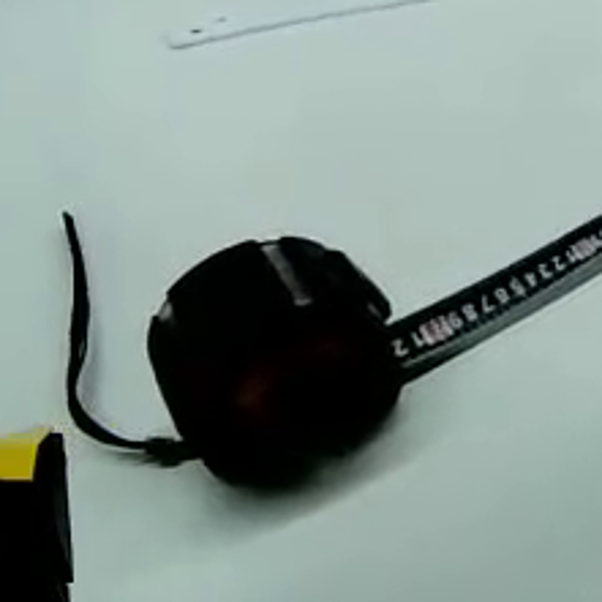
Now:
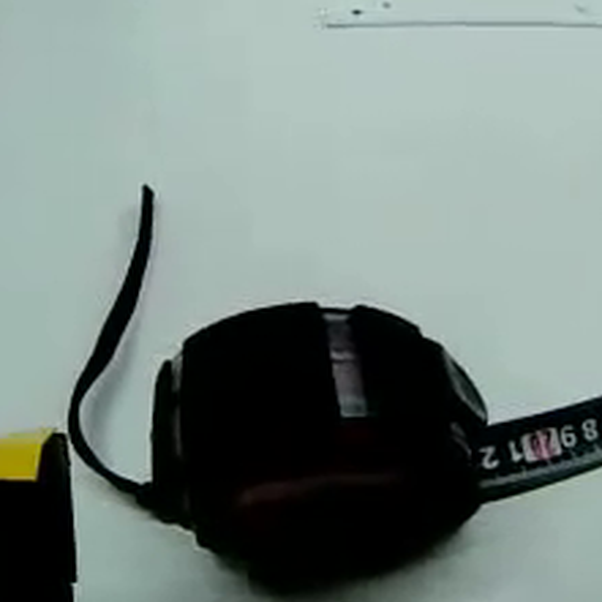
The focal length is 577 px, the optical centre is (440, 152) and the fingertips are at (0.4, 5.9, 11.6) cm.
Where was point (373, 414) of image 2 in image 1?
[316, 301]
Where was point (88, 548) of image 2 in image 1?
[82, 537]
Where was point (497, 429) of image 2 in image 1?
[399, 324]
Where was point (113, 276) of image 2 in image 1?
[60, 291]
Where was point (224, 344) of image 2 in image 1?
[199, 283]
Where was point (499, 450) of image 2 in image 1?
[405, 341]
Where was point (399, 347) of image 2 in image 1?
[316, 258]
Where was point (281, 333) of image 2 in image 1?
[237, 264]
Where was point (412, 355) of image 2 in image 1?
[334, 259]
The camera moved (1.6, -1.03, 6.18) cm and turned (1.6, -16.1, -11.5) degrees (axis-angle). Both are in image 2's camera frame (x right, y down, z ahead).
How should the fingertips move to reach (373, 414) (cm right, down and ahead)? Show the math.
In image 1: (316, 301)
Lens distortion: too large to triangulate
Depth ~ 11.3 cm
Right of the camera ~ -1.4 cm
Down from the camera ~ 5.6 cm
From the fingertips = (right, down, depth) - fingertips = (-1.4, 5.6, 11.3) - (0.4, 5.9, 11.6) = (-1.8, -0.3, -0.3) cm
Between the fingers? yes
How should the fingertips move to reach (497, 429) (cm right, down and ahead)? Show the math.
In image 1: (399, 324)
Lens distortion: too large to triangulate
Depth ~ 18.1 cm
Right of the camera ~ 1.9 cm
Down from the camera ~ 9.5 cm
From the fingertips = (right, down, depth) - fingertips = (1.9, 9.5, 18.1) - (0.4, 5.9, 11.6) = (1.5, 3.6, 6.5) cm
Between the fingers? no
